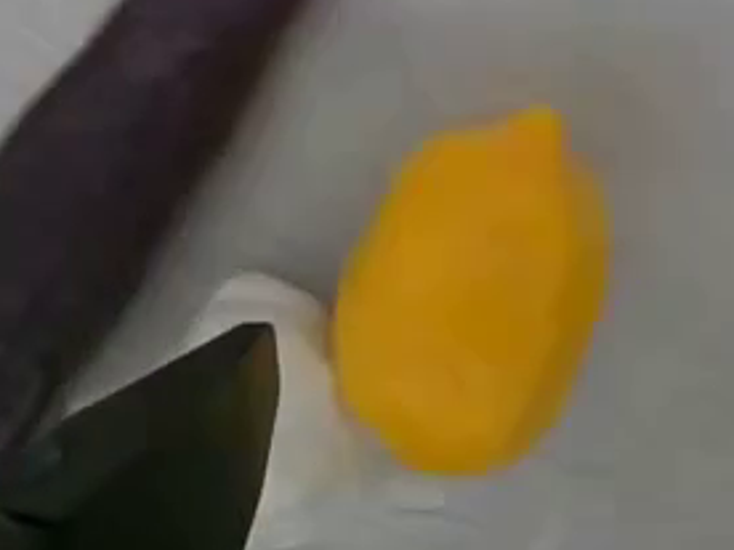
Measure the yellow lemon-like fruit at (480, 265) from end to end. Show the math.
True size ≈ 7.0 cm
Edge pixels: (410, 463), (536, 111)
Size in pixels = sqrt((536 - 410)^2 + (463 - 111)^2) = 374 px
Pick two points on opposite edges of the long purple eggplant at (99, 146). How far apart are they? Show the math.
True size ≈ 3.3 cm
Edge pixels: (35, 100), (182, 206)
Size in pixels = sqrt((182 - 35)^2 + (206 - 100)^2) = 181 px
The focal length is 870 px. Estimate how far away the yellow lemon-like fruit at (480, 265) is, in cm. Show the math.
Depth = focal length * true size / size in pixels = 870 * 7.0 / 374 = 16.3 cm
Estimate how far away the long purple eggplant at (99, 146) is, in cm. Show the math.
Depth = focal length * true size / size in pixels = 870 * 3.3 / 181 = 15.9 cm
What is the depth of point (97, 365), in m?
0.207
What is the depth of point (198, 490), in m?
0.080
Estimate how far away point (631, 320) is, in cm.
18.6
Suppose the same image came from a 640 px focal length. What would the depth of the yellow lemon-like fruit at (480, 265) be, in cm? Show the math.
Depth = focal length * true size / size in pixels = 640 * 7.0 / 374 = 12.0 cm
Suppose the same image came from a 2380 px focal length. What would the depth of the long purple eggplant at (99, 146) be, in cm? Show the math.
Depth = focal length * true size / size in pixels = 2380 * 3.3 / 181 = 43.4 cm
